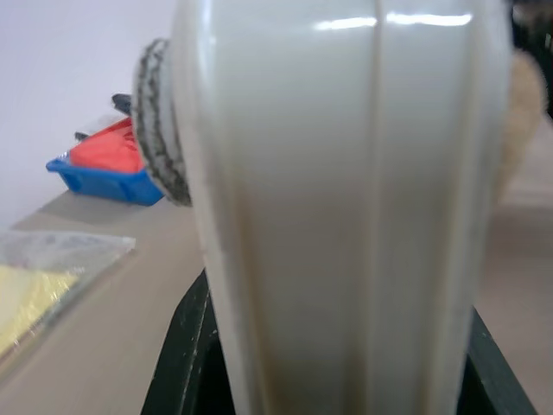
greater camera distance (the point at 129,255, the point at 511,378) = The point at 129,255
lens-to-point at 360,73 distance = 61 millimetres
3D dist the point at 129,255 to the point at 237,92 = 433 millimetres
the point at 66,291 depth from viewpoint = 393 millimetres
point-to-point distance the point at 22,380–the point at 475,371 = 395 millimetres
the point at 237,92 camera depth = 64 millimetres
